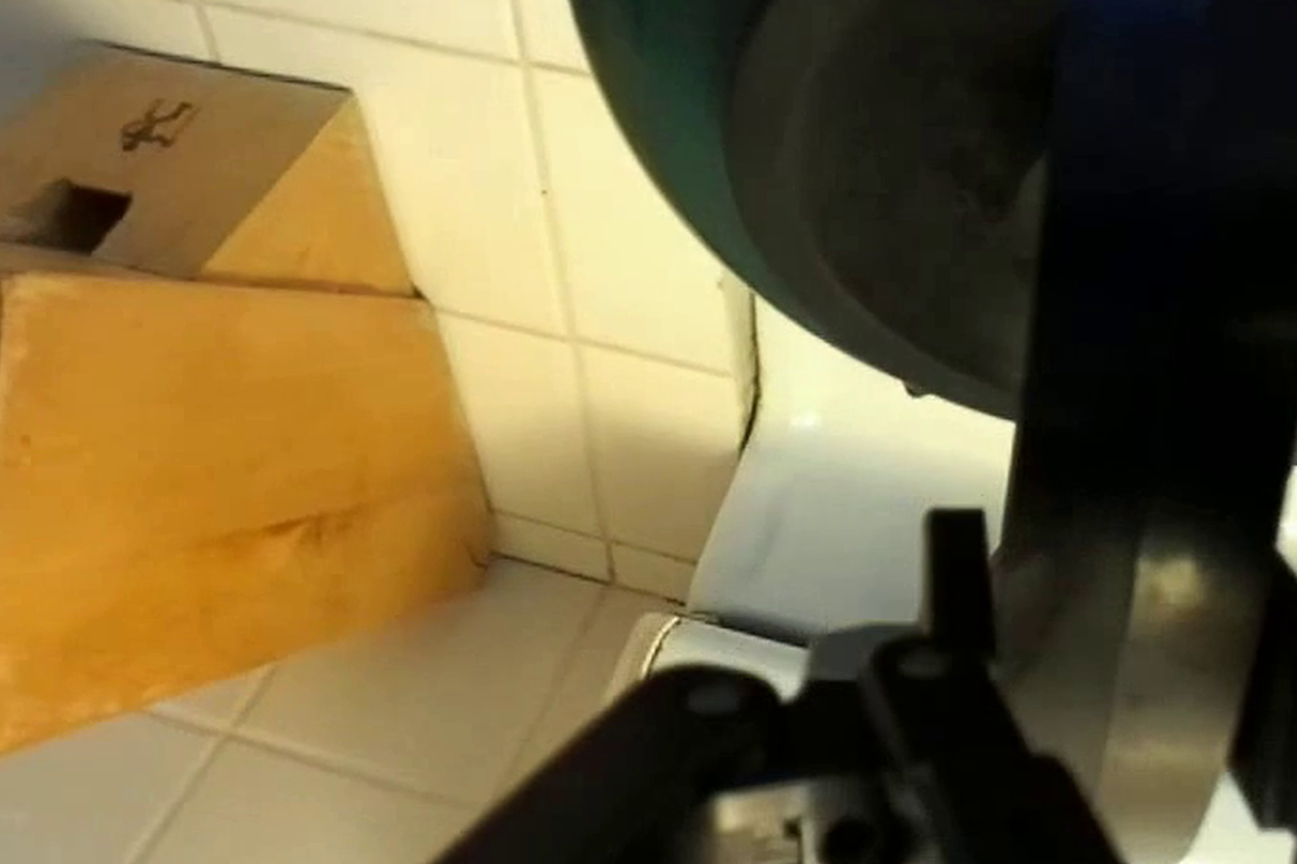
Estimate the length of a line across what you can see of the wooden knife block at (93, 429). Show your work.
True size ≈ 12.9 cm
Opposite edges: (68, 731), (107, 261)
Size in the image = √((107 − 68)² + (731 − 261)²) = 472 px
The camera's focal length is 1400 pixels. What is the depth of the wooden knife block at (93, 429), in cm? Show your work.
Depth = focal length × true size / size in the image = 1400 × 12.9 / 472 = 38.3 cm
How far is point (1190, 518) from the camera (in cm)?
12.6
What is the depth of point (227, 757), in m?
0.555
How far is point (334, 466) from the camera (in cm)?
47.2
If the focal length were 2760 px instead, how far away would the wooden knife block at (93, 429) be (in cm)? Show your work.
Depth = focal length × true size / size in the image = 2760 × 12.9 / 472 = 75.4 cm
